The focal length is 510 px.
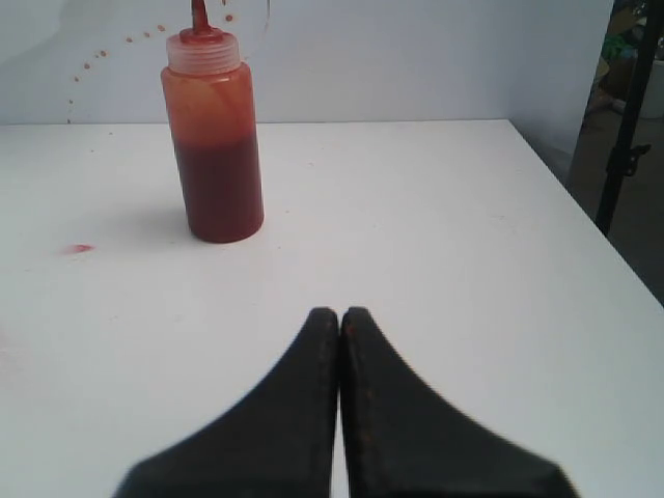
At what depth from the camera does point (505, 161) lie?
60.4cm

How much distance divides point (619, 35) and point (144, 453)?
389.0cm

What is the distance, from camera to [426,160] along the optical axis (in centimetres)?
60.6

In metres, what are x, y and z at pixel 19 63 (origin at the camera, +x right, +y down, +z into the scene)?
(-0.391, -0.206, 0.647)

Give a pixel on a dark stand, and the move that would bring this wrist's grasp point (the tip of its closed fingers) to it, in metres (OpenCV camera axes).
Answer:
(628, 125), offset (0.405, -0.175, 0.587)

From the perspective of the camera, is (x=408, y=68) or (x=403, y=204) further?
(x=408, y=68)

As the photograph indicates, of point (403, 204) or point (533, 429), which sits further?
point (403, 204)

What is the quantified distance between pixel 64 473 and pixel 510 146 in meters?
0.56

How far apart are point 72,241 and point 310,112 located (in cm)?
35.2

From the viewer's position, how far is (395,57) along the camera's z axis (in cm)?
65.3

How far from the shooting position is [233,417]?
0.232ft

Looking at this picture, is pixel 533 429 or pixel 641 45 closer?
pixel 533 429

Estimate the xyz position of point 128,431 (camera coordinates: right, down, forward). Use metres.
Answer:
(-0.120, 0.120, 0.304)

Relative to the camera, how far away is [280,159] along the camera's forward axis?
2.002ft

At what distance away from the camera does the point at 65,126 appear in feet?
2.27

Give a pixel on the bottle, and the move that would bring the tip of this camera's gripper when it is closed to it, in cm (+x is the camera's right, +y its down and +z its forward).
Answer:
(213, 136), offset (-10.1, -11.1, 31.3)

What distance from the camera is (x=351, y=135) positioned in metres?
0.67

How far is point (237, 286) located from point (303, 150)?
0.26 metres

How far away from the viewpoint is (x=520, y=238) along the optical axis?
1.547ft
